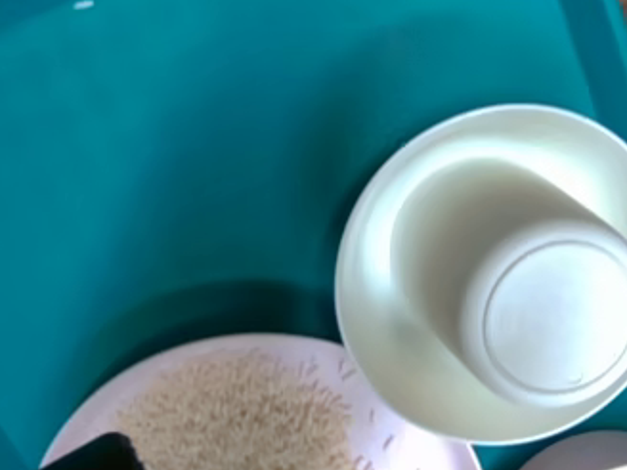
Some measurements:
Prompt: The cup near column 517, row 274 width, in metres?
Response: Best guess: 0.055 metres.

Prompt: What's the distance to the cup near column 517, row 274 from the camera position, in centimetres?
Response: Close to 16.8 centimetres.

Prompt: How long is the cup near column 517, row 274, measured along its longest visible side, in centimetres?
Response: It comes to about 8.3 centimetres.

